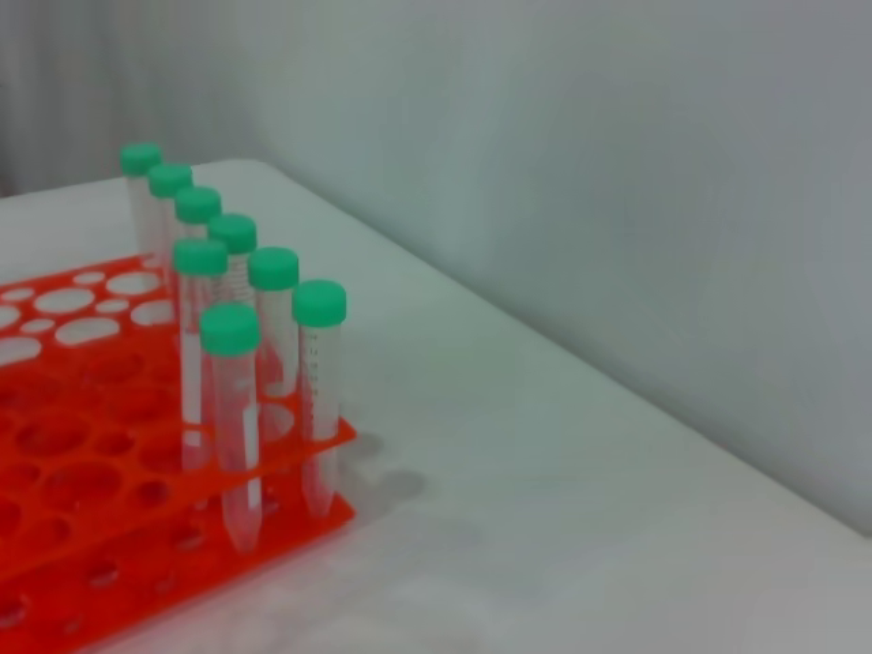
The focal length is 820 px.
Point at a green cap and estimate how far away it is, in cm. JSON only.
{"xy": [228, 326], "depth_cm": 28.4}
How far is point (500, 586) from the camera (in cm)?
34.4
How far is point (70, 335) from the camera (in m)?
0.41
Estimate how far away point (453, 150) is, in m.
0.53
